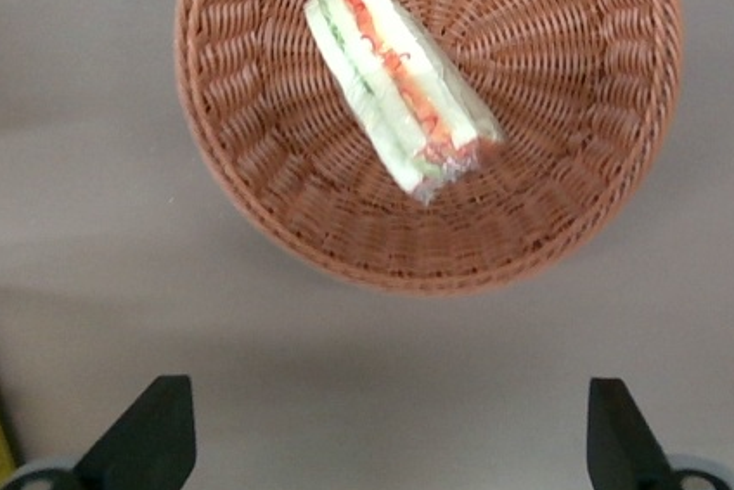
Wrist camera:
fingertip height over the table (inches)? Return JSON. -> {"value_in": 12.0}
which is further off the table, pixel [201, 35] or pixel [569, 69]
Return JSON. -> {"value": "pixel [201, 35]"}
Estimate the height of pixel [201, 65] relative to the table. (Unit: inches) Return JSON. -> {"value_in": 2.0}
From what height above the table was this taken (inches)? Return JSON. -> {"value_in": 17.5}
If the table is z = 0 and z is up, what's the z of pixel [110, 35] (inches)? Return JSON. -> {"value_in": 0.0}
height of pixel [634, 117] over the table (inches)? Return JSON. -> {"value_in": 1.9}
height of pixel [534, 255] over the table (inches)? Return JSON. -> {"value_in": 2.3}
